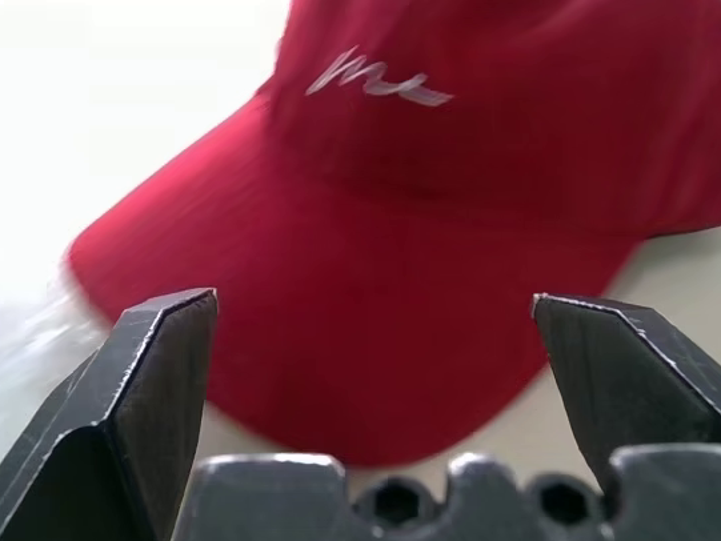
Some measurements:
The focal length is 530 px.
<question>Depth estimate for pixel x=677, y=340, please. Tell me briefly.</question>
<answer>About 7.2 cm.</answer>
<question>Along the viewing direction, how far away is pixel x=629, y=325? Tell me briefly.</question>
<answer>Estimated at 7.5 cm.</answer>
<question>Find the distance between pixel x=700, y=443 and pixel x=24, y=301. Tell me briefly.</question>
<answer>Roughly 19.3 cm.</answer>
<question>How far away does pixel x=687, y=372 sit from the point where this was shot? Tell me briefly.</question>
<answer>6.6 cm from the camera.</answer>
